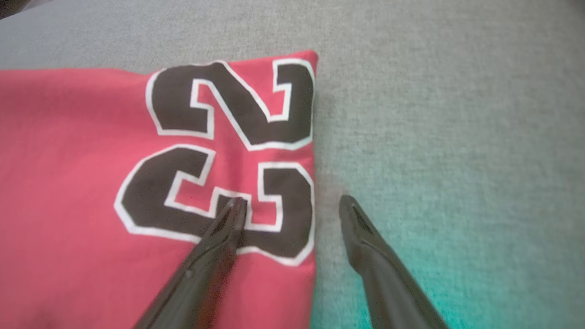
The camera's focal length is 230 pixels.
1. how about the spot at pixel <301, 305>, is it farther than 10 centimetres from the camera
no
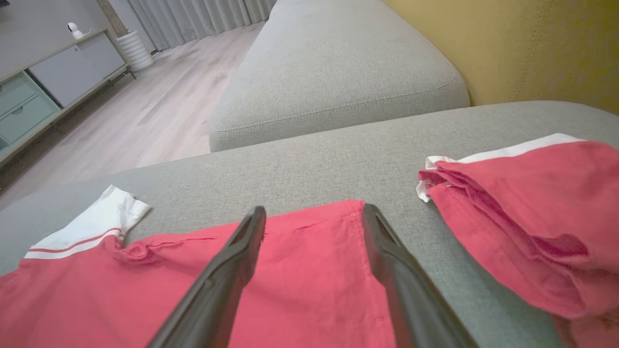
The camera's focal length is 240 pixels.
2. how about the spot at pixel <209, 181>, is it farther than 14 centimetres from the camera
yes
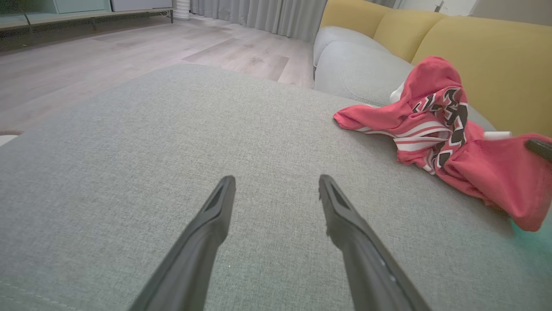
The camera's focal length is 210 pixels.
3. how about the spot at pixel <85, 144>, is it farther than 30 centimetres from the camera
no
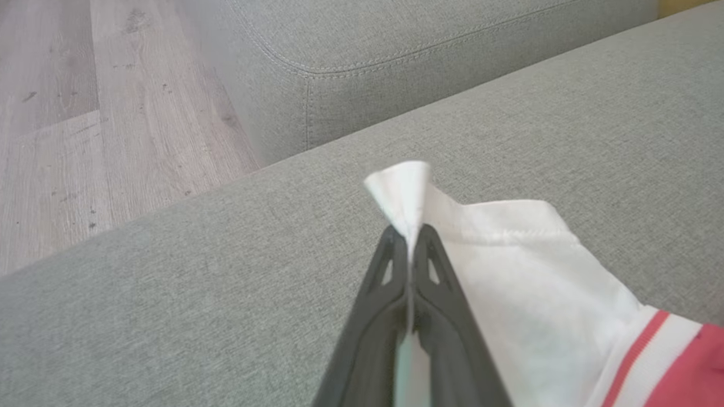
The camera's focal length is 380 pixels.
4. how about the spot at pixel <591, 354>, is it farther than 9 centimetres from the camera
yes
